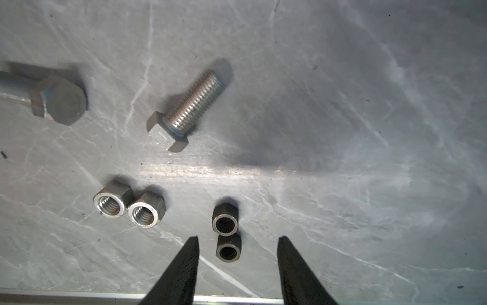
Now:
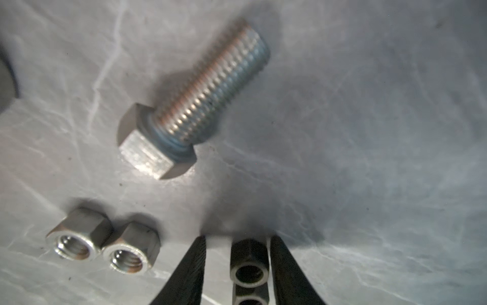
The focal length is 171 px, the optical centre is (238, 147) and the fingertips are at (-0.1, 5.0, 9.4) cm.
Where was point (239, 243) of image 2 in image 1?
[219, 206]
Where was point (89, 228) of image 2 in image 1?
[121, 192]
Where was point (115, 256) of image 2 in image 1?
[136, 211]
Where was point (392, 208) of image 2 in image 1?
[317, 177]
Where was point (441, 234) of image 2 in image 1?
[355, 197]
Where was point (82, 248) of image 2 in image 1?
[114, 207]
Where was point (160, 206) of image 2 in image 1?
[166, 178]
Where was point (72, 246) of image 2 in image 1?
[108, 206]
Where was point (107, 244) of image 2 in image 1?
[131, 204]
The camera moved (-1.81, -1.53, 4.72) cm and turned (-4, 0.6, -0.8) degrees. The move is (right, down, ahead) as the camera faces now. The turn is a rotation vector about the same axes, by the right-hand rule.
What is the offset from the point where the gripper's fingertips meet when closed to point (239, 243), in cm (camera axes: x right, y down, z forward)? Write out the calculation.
Same point in image 1: (219, 206)
Lens distortion: small
With the camera's turn undone = (219, 206) rotated by (4, -0.6, 0.8) degrees = (217, 193)
Parallax in y = 193 − 243 = -50 px
Pixels from centre = 193 − 147 = 46 px
Depth = (focal length × move down − pixels from centre × move ahead) ÷ parallax = (171 × (-1.53) − 46 × 4.72) ÷ (-50) = (-261.63 − 217.12) ÷ (-50) = -478.75 ÷ (-50) = 9.6 cm
Right of the camera ≈ 0.1 cm
Down from the camera ≈ 5.0 cm
From the fingertips = (right, down, depth) − fingertips = (0.1, 5.0, 9.6) − (-0.1, 5.0, 9.4) = (0.2, 0.0, 0.2) cm
Between the fingers? yes
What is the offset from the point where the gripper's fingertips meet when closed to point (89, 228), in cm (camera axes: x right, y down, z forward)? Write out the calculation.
Same point in image 1: (121, 192)
Lens distortion: small
With the camera's turn undone = (121, 192) rotated by (4, -0.6, 0.8) degrees = (120, 178)
Parallax in y = 178 − 228 = -50 px
Pixels from centre = 178 − 147 = 31 px
Depth = (focal length × move down − pixels from centre × move ahead) ÷ parallax = (171 × (-1.53) − 31 × 4.72) ÷ (-50) = (-261.63 − 146.32) ÷ (-50) = -407.95 ÷ (-50) = 8.2 cm
Right of the camera ≈ -7.1 cm
Down from the camera ≈ 3.6 cm
From the fingertips = (right, down, depth) − fingertips = (-7.1, 3.6, 8.2) − (-0.1, 5.0, 9.4) = (-7.0, -1.4, -1.2) cm
Between the fingers? no
